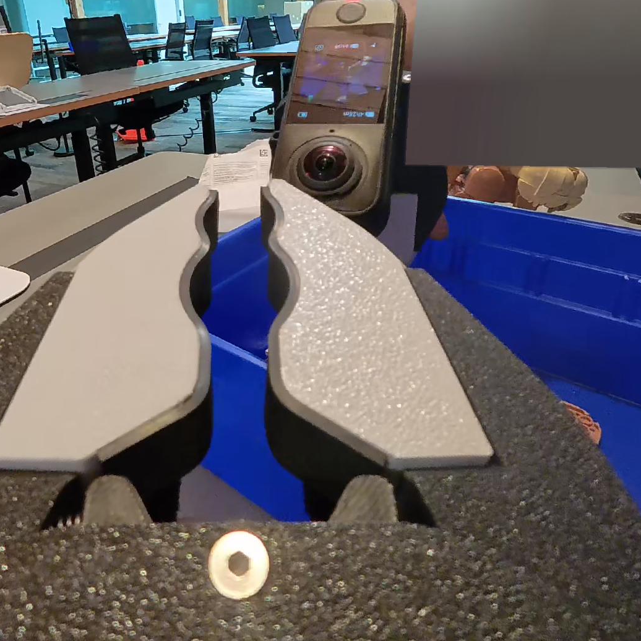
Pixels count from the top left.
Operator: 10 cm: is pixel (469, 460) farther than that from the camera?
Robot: No.
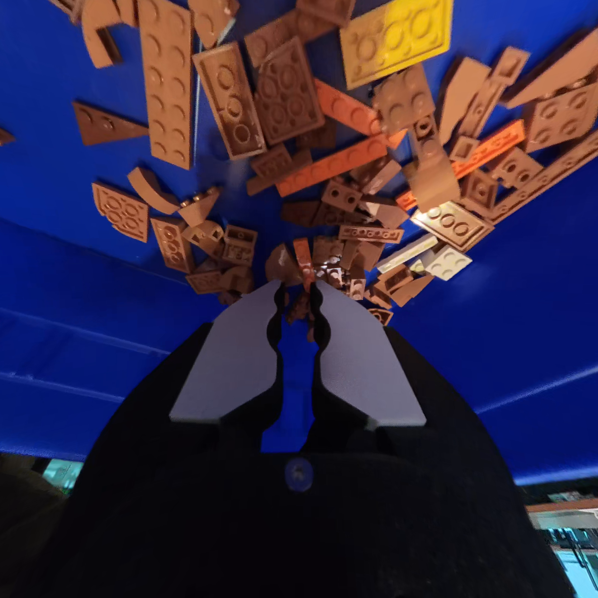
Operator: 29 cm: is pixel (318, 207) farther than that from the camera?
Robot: No.
